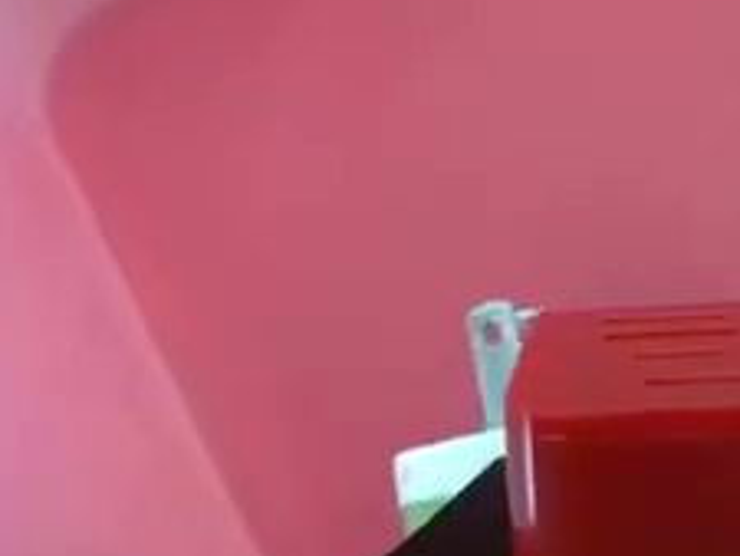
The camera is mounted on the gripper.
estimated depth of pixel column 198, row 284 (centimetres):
19.2
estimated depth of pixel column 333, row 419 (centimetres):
17.7
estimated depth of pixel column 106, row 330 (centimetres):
19.6
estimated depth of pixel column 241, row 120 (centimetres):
19.4
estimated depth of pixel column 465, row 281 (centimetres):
17.1
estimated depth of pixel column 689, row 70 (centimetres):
16.2
